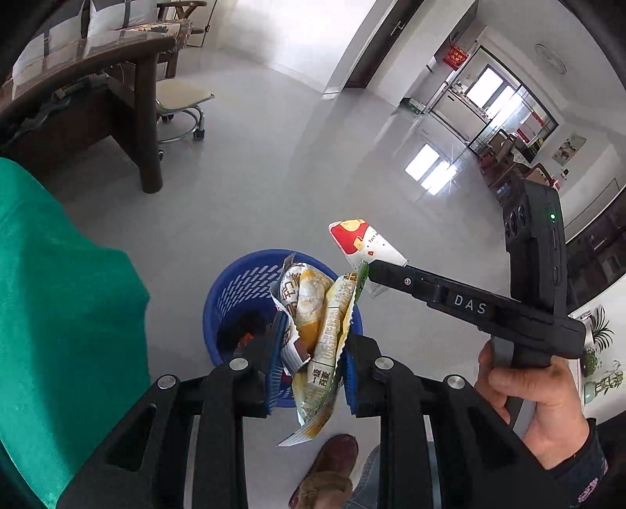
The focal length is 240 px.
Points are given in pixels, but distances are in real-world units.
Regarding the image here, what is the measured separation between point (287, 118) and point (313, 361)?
1.381 m

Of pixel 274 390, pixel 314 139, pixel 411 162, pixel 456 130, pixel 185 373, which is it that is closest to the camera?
pixel 274 390

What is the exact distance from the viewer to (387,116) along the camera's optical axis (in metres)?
2.035

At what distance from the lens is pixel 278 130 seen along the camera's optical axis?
106.2cm

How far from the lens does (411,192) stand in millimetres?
1298

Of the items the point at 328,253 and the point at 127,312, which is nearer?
the point at 127,312

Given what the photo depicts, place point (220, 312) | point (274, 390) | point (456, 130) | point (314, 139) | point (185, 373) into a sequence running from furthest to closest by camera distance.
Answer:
point (456, 130) → point (314, 139) → point (185, 373) → point (220, 312) → point (274, 390)

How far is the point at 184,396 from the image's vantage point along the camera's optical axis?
0.207 ft

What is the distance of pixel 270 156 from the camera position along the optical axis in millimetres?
923

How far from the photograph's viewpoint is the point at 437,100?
3197mm

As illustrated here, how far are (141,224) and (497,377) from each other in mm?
771

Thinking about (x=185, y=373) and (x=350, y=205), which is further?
(x=350, y=205)

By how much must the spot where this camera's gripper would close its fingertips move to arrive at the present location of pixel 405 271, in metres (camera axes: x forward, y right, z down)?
(0.024, 0.063, -0.029)

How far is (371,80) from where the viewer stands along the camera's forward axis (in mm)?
2354

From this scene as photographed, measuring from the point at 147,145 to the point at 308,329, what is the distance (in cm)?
67.4

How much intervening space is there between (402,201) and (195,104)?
1.074 metres

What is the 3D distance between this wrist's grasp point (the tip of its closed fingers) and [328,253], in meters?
0.659

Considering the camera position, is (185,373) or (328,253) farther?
(328,253)

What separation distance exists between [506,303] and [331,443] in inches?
22.29

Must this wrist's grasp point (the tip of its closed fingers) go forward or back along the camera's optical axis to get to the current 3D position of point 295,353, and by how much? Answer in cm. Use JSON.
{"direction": "back", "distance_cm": 3.6}

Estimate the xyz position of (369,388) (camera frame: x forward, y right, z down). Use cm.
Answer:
(6.9, 1.9, 4.1)

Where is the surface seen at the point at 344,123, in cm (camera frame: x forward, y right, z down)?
(144.4, 21.8, -95.5)

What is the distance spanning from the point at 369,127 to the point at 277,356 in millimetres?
1921

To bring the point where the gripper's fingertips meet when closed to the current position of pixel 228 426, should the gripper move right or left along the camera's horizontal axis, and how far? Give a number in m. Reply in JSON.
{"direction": "left", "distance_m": 0.022}

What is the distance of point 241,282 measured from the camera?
0.395 meters

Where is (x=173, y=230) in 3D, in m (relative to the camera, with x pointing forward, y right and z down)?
(0.589, -0.388, -0.090)

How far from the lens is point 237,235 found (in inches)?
26.45
